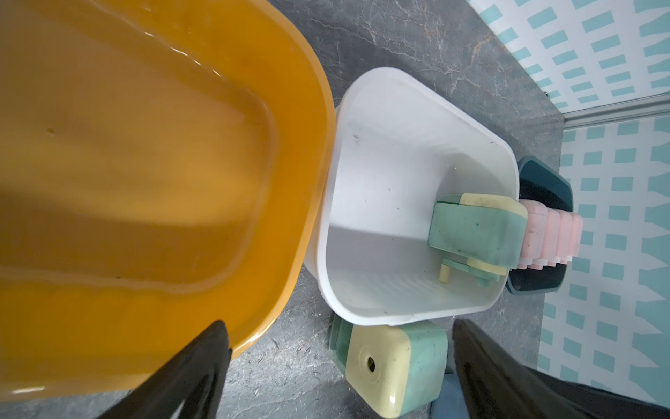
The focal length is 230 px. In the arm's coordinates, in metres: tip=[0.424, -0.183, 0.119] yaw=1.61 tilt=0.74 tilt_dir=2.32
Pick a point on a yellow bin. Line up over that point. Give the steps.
Yellow bin: at (168, 112)
Where the gripper would land: (263, 273)
Error right in the picture ≈ -0.057 m
Error up in the picture ≈ 0.102 m
Picture right, in the arm's axes = (cos(yaw), sin(yaw)) = (cos(1.61), sin(1.61)) = (-0.039, 0.999)
Picture up, in the arm's axes = (-sin(yaw), cos(yaw)) = (-0.999, -0.039)
Move = error right · picture right + error up · picture up = -0.057 · (-0.039, 0.999) + 0.102 · (-0.999, -0.039) = (-0.100, -0.061) m
Target = tip + move = (0.424, -0.183) + (-0.100, -0.061) = (0.324, -0.244) m
Distance to move = √((-0.100)² + (-0.061)²) = 0.117 m
Lined up to begin with (within 0.02 m)? 0.117 ≥ 0.02, so no
